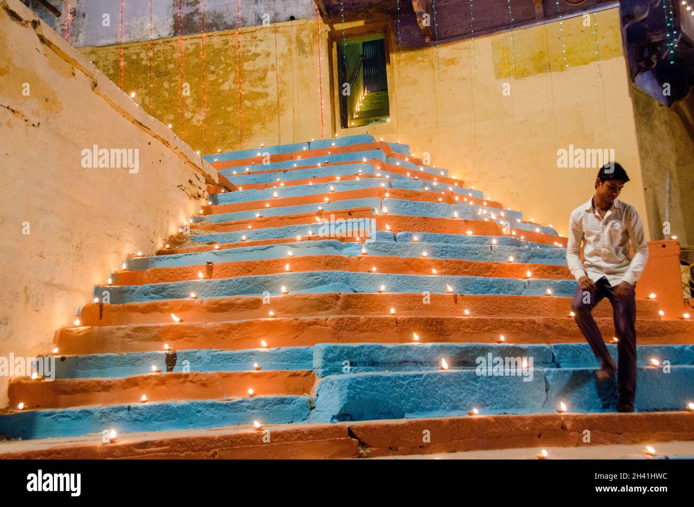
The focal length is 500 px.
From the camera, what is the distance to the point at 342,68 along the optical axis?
11445 millimetres

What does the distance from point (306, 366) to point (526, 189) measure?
7.02 meters

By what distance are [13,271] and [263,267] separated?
81.8 inches

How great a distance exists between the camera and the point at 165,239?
20.6 ft

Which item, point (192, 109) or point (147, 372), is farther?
point (192, 109)

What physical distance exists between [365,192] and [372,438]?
377cm

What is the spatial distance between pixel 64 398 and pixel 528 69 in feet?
30.6

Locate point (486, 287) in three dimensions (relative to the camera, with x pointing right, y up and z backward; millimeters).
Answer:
(1381, -341, -4969)

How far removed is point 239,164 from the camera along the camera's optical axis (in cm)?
873

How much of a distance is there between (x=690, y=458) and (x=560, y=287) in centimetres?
272

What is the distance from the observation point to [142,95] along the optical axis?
11.4m

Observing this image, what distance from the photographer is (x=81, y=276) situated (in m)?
4.80

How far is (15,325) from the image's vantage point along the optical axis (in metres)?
3.93

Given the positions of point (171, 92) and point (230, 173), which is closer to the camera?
point (230, 173)

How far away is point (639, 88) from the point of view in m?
9.42

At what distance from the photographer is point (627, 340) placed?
3.34 metres

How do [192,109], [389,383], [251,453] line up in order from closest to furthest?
[251,453] → [389,383] → [192,109]

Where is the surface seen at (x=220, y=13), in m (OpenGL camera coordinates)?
(-2.85, 5.41, -11.30)

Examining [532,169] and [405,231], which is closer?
[405,231]

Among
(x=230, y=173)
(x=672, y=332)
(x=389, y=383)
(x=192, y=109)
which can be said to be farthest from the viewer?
(x=192, y=109)

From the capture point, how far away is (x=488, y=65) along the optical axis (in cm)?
992

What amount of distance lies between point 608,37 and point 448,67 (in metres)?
2.92

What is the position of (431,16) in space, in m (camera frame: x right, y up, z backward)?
(1.72, 4.86, -10.30)
